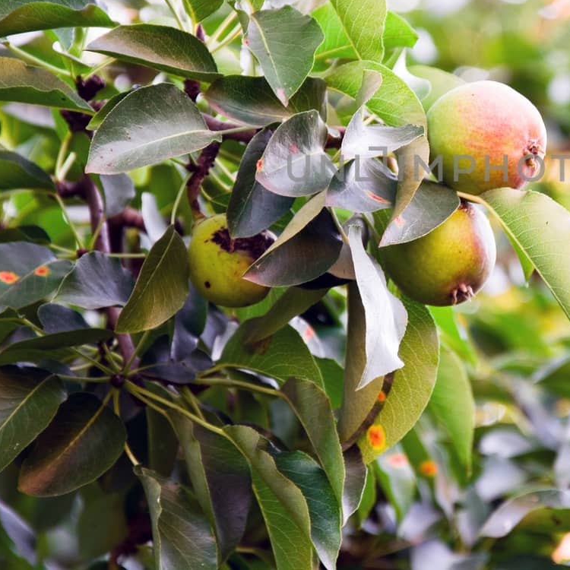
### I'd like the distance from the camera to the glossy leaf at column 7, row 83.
56.5 cm

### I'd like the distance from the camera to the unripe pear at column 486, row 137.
55.0 cm

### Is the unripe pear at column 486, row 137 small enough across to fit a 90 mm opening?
yes

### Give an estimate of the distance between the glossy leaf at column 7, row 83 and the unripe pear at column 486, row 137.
19.9 cm

